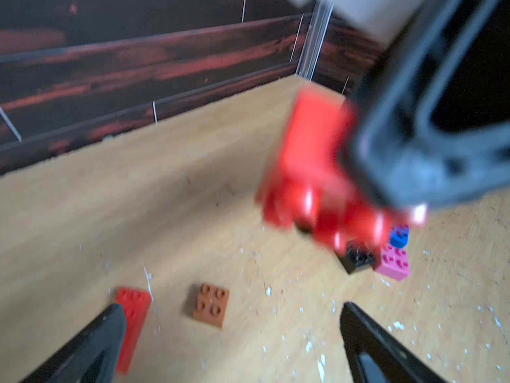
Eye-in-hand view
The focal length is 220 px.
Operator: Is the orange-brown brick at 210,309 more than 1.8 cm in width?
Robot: Yes
